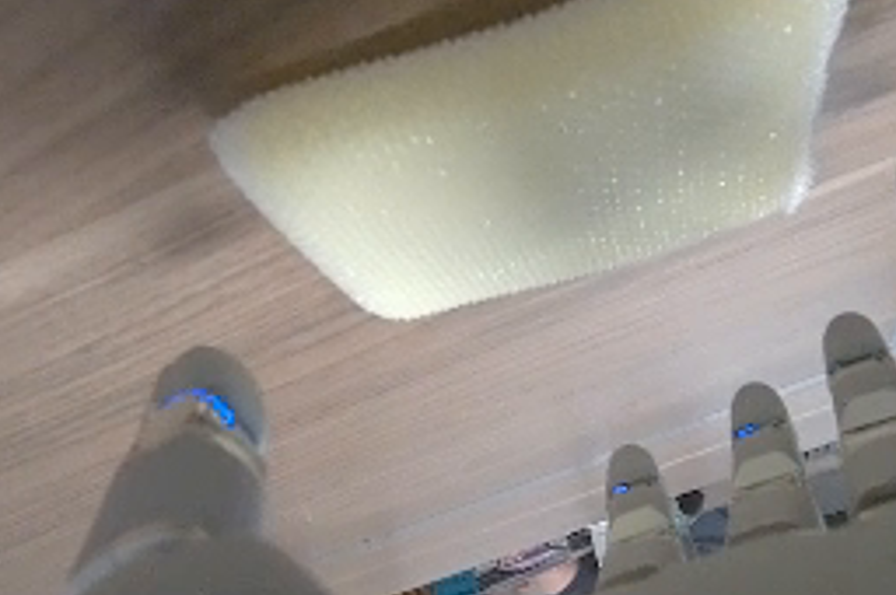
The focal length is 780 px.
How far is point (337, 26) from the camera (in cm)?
12.4
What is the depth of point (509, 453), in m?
0.40
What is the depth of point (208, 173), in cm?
14.6
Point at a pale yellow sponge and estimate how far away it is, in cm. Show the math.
Pixel: (498, 162)
Opposite edges: (303, 248), (843, 16)
Span in the image = √((843 − 303)² + (248 − 16)²) = 588 px
Physical span ≈ 10.6 cm
Distance from the camera = focal length × physical span ÷ span in the image = 780 × 10.6 ÷ 588 = 14.1 cm
